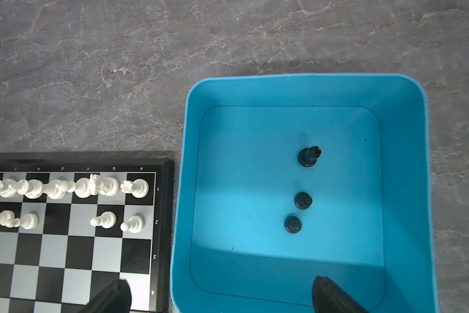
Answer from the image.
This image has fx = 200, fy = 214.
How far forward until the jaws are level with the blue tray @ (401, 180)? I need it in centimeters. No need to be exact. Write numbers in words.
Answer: Eight centimetres.
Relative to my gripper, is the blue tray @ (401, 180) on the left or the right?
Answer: Right.
